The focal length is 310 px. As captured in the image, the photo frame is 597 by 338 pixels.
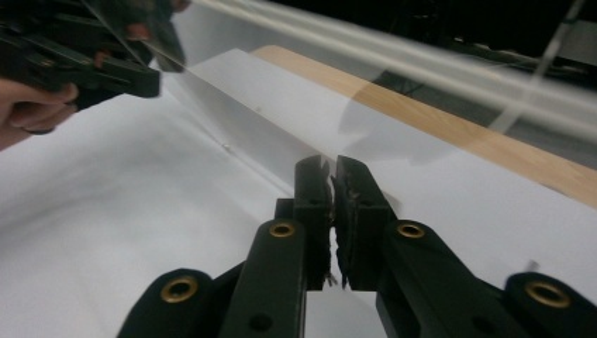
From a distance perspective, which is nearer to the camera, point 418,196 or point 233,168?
point 418,196

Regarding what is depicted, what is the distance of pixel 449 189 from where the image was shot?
0.327m

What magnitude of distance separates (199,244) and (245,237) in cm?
4.5

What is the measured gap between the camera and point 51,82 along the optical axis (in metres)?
0.209

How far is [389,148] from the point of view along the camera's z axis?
378mm

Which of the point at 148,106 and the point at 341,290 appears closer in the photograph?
the point at 341,290

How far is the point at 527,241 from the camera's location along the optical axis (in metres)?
0.279

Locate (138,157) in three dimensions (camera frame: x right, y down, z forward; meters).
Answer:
(-0.201, -0.015, 0.386)

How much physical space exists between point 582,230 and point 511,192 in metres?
0.063

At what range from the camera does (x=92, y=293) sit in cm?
26.2

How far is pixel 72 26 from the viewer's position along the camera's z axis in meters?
0.240

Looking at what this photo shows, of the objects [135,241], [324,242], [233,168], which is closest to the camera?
[324,242]

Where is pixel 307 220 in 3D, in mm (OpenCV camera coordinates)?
(2, 13, 79)

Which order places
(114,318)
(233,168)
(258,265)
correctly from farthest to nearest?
(233,168) → (114,318) → (258,265)

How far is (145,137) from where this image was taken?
41.5 centimetres

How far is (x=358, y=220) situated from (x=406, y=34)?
62.30 inches

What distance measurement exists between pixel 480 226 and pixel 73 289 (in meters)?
0.377

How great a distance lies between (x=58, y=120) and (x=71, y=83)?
0.061 meters

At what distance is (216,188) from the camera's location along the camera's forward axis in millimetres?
342

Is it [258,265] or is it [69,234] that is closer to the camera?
[258,265]

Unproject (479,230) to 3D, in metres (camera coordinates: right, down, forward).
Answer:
(0.173, 0.059, 0.290)

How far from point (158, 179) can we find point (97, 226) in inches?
3.02

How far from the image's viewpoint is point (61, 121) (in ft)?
0.920
